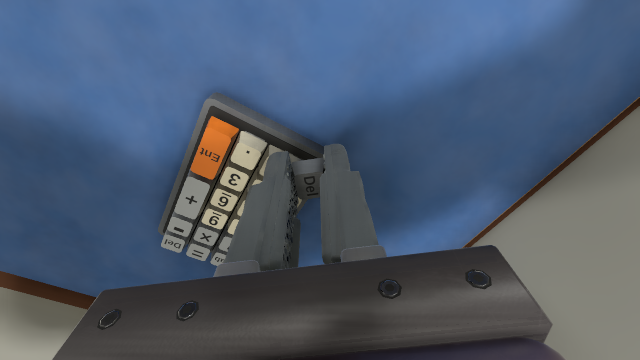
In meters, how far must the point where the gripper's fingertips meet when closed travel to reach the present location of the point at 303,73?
0.067

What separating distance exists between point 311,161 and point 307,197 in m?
0.019

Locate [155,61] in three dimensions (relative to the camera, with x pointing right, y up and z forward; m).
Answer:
(-0.099, 0.072, 0.174)

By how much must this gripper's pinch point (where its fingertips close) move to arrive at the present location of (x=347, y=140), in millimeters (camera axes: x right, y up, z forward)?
(25, 23, 51)

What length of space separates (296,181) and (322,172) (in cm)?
1.4

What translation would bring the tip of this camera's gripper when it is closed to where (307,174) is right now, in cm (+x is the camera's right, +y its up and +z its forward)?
(-0.1, -0.2, -1.3)

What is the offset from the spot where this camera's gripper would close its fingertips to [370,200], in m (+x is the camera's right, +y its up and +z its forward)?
(0.046, -0.021, 0.080)

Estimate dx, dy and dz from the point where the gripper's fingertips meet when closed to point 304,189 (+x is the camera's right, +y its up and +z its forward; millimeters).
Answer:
(-3, -9, -8)

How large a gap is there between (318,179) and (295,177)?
0.037ft

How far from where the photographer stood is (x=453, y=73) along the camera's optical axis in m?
0.180

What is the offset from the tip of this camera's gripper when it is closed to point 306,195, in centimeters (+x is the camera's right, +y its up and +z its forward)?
(-0.2, -1.3, -0.6)

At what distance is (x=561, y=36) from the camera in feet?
0.557

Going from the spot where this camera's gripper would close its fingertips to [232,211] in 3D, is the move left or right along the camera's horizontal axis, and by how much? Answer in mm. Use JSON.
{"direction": "left", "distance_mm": 62}

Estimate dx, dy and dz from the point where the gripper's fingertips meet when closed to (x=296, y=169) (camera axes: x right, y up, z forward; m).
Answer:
(-0.007, 0.001, -0.010)

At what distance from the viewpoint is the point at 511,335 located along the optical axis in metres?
0.050

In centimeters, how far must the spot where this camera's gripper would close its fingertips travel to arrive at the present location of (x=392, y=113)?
7.8

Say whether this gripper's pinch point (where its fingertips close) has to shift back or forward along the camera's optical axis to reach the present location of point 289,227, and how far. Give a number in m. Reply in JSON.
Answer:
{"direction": "back", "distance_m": 0.031}

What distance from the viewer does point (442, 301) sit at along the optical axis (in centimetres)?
5.5

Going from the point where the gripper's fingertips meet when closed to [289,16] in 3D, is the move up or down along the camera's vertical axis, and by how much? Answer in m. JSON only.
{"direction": "up", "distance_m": 0.087}

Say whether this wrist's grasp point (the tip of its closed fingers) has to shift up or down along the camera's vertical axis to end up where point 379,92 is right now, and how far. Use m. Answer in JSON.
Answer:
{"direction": "up", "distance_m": 0.052}
